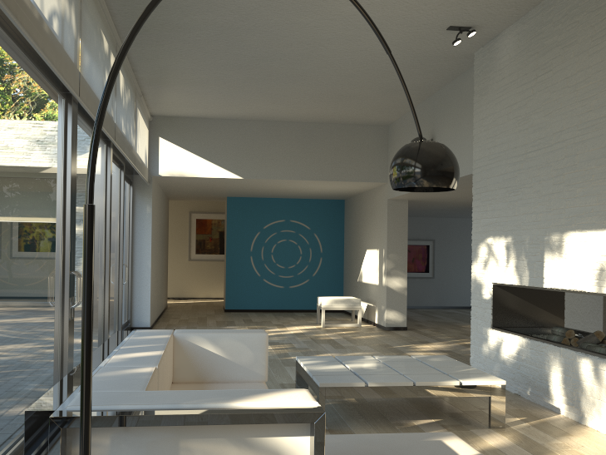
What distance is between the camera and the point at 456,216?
1528 centimetres

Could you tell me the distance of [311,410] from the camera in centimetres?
215

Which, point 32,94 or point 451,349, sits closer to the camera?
point 32,94

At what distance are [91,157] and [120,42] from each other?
5432mm

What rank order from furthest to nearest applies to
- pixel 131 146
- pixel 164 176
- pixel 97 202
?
pixel 164 176 → pixel 131 146 → pixel 97 202

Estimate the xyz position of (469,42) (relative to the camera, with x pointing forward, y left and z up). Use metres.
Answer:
(6.69, -1.51, 1.68)

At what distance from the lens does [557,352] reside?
521 cm

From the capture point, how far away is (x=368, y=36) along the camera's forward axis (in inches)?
259

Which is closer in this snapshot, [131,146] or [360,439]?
[360,439]

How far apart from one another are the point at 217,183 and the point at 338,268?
378 cm

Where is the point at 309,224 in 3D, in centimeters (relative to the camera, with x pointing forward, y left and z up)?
(1428, -13, 6)

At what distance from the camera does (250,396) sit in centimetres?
230

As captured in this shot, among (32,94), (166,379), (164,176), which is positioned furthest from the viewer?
(164,176)

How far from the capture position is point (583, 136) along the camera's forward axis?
194 inches

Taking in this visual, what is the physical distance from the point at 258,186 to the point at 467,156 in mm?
4958

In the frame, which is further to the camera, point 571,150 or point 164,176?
point 164,176

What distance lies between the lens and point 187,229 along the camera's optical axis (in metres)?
17.8

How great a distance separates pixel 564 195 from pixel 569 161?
235 millimetres

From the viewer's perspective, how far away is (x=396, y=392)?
4618 millimetres

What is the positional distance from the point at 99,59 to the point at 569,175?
3579 millimetres

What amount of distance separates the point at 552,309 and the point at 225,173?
554 centimetres

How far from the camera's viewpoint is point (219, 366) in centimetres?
415

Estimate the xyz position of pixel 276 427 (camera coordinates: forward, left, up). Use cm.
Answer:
(219, 8, -60)
